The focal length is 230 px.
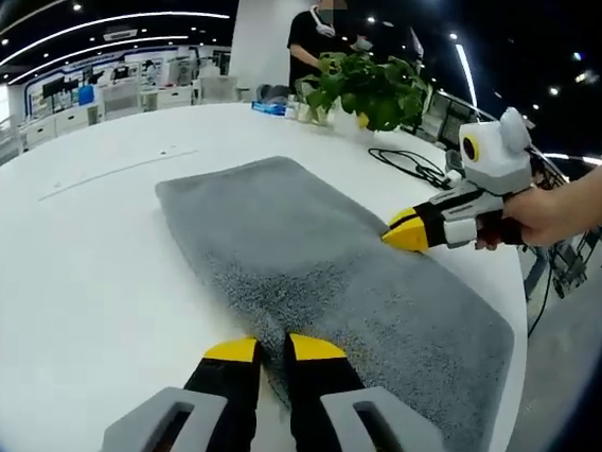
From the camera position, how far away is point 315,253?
0.17 m

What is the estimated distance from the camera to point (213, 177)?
0.22 meters

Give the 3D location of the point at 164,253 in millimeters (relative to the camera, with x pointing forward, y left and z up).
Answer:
(157, 109, -21)

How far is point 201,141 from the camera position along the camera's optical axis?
1.278 feet

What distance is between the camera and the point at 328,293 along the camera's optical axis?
0.463 feet

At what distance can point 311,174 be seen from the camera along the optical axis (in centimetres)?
27.1

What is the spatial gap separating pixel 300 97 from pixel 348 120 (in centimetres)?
16.0

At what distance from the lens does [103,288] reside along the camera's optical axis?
0.370ft

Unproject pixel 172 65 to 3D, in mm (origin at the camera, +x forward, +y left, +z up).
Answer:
(2232, 1787, 2368)

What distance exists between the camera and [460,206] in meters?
0.18

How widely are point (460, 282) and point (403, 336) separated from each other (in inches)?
4.24

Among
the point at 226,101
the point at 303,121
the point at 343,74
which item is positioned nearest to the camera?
the point at 343,74

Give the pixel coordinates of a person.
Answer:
(317,35)

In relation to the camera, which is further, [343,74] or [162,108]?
[162,108]

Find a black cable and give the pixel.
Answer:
(412, 166)

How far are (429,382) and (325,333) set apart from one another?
0.08 metres

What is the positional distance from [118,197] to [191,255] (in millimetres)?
157

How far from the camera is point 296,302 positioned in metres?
0.13

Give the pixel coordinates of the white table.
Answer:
(68, 253)

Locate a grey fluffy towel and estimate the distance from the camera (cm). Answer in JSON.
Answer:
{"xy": [312, 263], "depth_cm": 15.8}

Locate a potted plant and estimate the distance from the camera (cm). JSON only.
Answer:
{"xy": [375, 83], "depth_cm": 48.4}

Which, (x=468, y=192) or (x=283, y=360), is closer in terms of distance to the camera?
(x=283, y=360)
